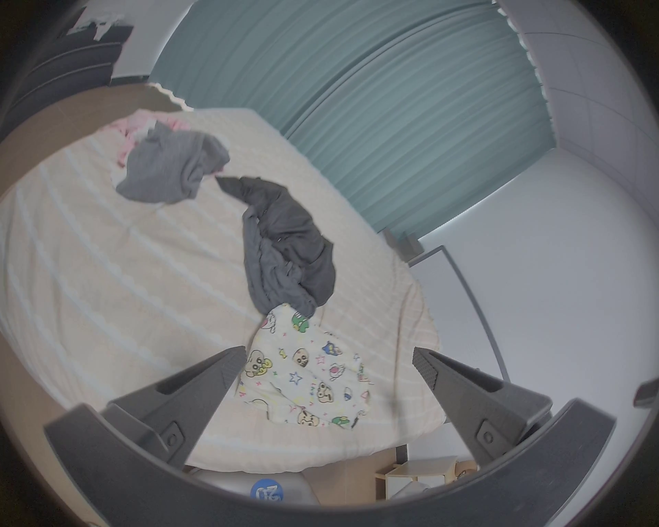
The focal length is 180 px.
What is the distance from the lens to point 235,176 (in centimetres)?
50.2

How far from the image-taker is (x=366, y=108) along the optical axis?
1115mm

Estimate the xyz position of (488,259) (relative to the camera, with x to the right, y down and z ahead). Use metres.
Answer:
(1.366, -0.031, 1.206)

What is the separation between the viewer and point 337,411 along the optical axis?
300 mm

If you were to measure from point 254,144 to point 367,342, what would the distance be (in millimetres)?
958

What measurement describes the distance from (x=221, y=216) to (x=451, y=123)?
1852mm

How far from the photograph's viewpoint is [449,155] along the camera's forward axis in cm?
129.5

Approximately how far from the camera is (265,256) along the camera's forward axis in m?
0.405

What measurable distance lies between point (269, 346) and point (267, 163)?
2.395ft

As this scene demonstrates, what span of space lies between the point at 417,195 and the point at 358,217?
0.764 m

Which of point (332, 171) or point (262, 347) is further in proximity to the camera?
point (332, 171)

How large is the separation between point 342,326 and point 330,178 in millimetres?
1424

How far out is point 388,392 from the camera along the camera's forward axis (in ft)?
1.708

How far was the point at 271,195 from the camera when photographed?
1.527 feet

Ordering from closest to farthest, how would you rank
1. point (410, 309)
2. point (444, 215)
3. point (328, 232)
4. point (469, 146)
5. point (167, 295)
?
point (167, 295) → point (328, 232) → point (410, 309) → point (469, 146) → point (444, 215)

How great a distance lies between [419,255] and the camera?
70.91 inches

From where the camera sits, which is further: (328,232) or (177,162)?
(328,232)

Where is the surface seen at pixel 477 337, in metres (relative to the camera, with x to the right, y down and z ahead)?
(1.053, 0.524, 0.978)

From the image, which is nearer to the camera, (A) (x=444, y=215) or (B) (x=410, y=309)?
(B) (x=410, y=309)

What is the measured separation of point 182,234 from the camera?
29.2 cm

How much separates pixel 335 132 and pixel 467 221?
1.569 metres

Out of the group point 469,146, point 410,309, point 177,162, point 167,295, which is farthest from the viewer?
point 469,146

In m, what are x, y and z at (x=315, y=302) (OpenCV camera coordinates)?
(-0.035, 0.103, 0.466)
